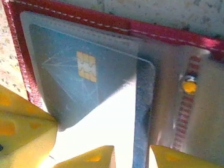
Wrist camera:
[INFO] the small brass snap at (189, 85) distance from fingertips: 4.0cm
